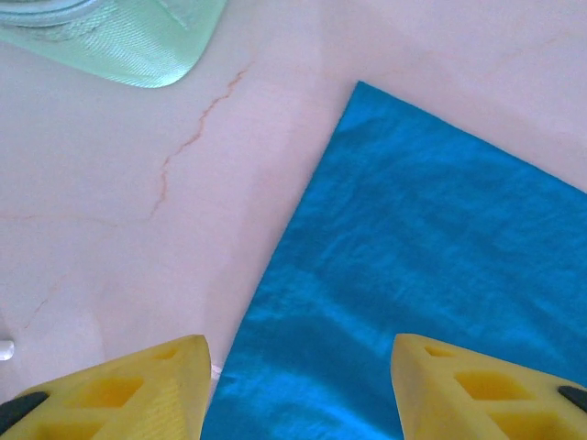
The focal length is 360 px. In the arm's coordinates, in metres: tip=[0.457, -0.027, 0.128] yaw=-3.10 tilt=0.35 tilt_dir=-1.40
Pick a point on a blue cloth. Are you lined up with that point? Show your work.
Blue cloth: pixel (423, 231)
Where the gripper would land: (308, 264)
Error right in the picture ≈ 0.061 m
Error up in the picture ≈ 0.017 m
Picture right, in the arm's axes = (cos(yaw), sin(yaw)) = (cos(-3.10), sin(-3.10)) = (-0.999, -0.042)
Picture up, in the arm's axes = (-sin(yaw), cos(yaw)) = (0.042, -0.999)
Move = error right × picture right + error up × picture up = 0.061 × (-0.999, -0.042) + 0.017 × (0.042, -0.999) = (-0.060, -0.020) m
Target = tip + move = (0.457, -0.027) + (-0.060, -0.020) = (0.397, -0.047) m
Distance to move = √((-0.060)² + (-0.020)²) = 0.063 m
Lined up (within 0.02 m)? 0.063 ≥ 0.02, so no
